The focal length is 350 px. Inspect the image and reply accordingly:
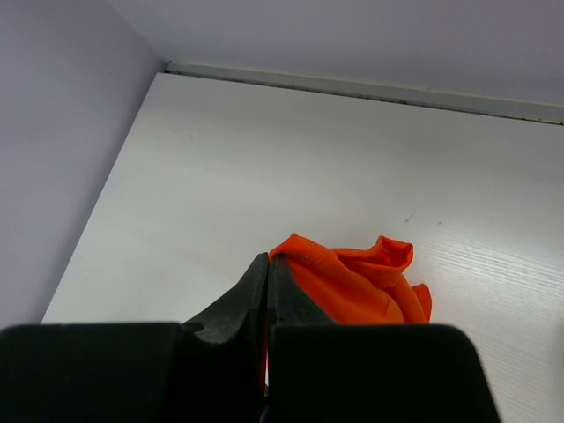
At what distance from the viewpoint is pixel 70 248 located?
0.783 meters

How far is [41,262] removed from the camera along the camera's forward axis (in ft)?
2.418

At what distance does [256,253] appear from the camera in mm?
600

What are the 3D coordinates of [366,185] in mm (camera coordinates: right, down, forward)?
(134, -46, 564)

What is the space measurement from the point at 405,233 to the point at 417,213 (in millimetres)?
36

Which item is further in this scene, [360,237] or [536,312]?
[360,237]

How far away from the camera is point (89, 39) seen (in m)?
0.681

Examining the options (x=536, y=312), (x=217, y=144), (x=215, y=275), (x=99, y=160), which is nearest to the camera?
(x=536, y=312)

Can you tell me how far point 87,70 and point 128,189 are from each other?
0.816ft

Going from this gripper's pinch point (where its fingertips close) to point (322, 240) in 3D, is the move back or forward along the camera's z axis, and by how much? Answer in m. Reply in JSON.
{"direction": "forward", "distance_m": 0.415}

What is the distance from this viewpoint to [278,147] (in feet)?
2.115

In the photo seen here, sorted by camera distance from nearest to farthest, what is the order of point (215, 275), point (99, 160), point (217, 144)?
point (215, 275), point (217, 144), point (99, 160)

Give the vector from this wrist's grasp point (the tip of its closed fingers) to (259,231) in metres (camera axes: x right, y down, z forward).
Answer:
(-0.037, 0.011, 0.461)

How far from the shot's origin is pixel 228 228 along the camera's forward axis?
2.077 ft

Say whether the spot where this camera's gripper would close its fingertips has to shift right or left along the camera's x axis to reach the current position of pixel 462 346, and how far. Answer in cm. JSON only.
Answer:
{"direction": "right", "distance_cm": 2.2}

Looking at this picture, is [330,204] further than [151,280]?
No

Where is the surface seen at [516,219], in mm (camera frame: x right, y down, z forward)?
(321, 8, 474)

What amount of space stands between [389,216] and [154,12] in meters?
0.578

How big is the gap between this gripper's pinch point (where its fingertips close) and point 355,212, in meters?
0.427

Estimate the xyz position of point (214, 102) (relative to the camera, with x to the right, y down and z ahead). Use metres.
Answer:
(-0.145, -0.234, 0.732)

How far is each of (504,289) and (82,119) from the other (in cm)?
81.4

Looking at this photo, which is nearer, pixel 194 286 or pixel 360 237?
pixel 360 237

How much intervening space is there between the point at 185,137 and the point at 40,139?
0.889 ft

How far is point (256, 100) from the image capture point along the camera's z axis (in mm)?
694

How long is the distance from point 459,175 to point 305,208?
0.243m

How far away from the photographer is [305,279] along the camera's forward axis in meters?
0.167

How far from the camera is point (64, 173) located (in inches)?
28.41
